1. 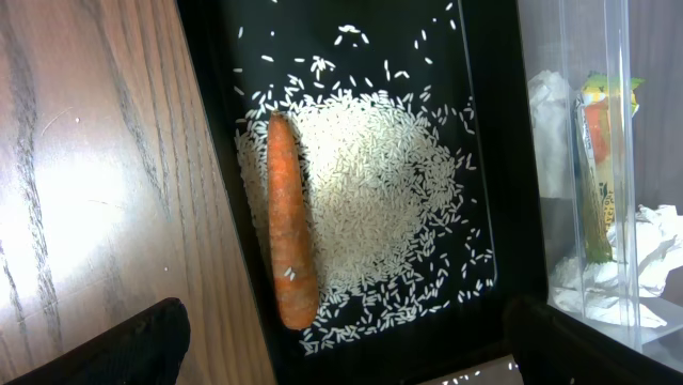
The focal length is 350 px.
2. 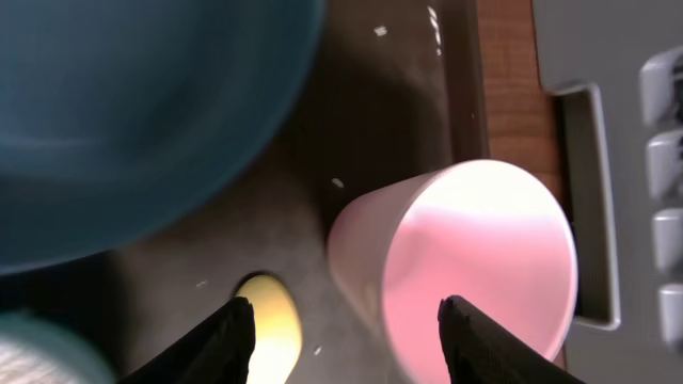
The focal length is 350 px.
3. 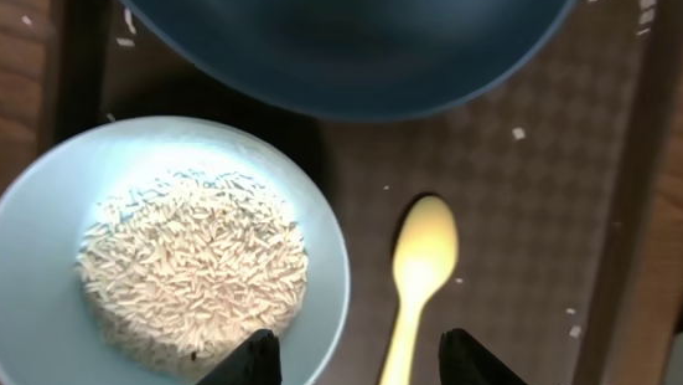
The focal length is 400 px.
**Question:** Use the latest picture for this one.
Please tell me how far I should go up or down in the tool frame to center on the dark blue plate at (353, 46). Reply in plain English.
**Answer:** 5.8 cm up in the tool frame.

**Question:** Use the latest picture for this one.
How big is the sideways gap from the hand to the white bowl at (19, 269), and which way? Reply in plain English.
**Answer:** Approximately 11.2 cm left.

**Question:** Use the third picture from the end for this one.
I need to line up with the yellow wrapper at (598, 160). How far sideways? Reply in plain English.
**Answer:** About 17.6 cm right, I think.

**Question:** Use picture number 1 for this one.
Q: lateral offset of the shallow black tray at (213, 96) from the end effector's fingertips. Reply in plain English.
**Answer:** It comes to 7.6 cm left.

